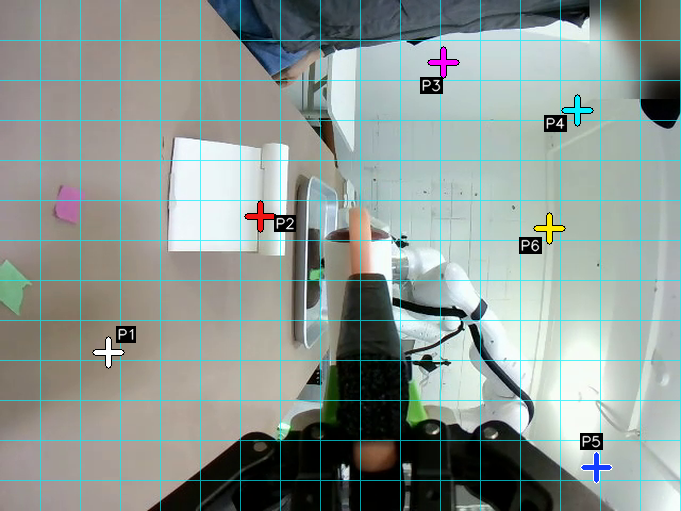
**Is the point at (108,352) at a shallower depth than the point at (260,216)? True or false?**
true

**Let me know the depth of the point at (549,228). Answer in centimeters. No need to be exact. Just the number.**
354

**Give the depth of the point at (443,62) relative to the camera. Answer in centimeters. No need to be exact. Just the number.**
267

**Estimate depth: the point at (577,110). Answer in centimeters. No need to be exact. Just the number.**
282

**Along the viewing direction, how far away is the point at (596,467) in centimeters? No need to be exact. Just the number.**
213

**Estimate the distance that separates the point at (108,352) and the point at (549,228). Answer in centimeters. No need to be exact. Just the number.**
404

